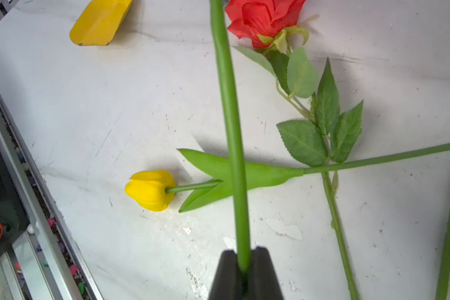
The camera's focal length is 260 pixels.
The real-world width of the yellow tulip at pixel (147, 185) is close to 4.1 cm.
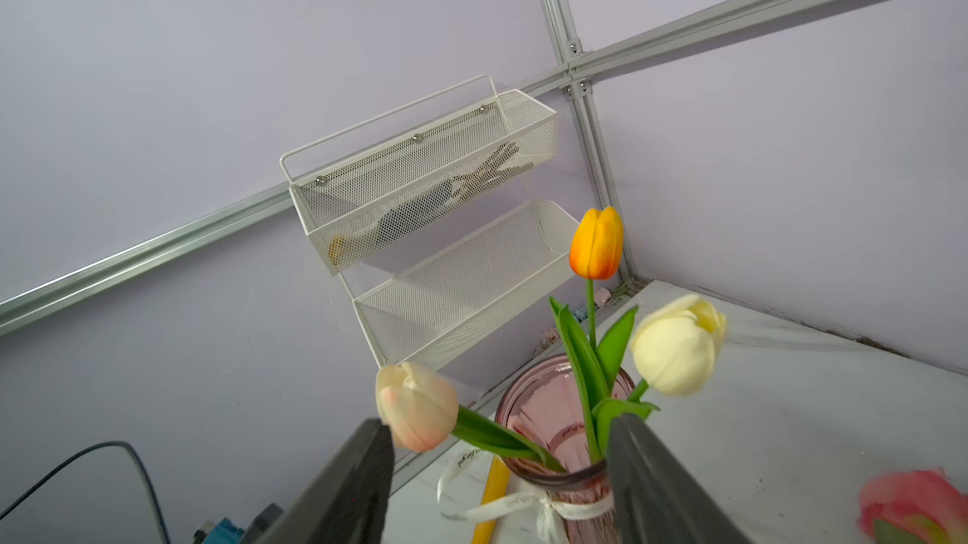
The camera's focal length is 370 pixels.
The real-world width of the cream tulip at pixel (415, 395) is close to 4.1 cm.
